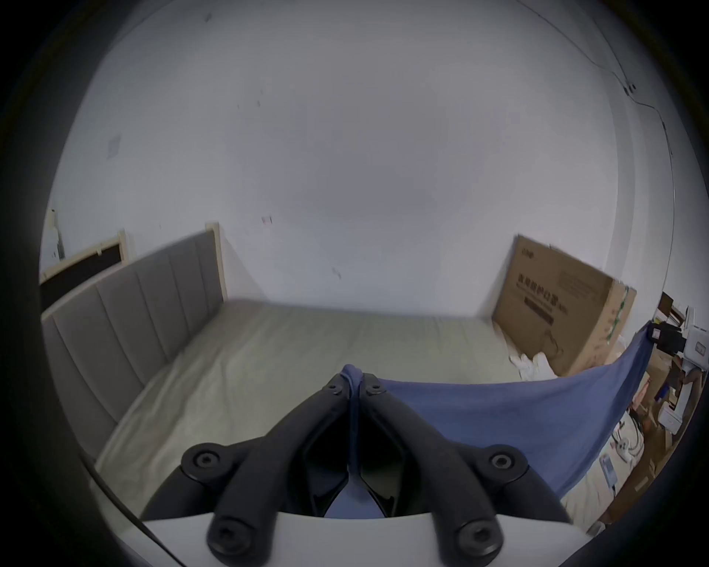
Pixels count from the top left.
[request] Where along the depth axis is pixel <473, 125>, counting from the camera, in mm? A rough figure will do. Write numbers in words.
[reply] Six hundred seventy-four millimetres
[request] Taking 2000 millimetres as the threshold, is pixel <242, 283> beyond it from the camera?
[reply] No
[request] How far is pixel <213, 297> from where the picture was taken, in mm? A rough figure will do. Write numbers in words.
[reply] Eight hundred thirty-four millimetres
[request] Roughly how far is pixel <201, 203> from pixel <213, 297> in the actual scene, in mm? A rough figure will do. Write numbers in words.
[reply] Four hundred seventy-one millimetres
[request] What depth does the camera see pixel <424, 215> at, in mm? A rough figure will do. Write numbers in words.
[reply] Eight hundred fifty-seven millimetres
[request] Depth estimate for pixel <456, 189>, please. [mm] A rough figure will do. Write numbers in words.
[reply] Eight hundred seven millimetres
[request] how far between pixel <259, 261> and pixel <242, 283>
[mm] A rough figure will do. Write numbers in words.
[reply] One hundred sixty-three millimetres
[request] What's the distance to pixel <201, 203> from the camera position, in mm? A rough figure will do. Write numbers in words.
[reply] Eight hundred three millimetres
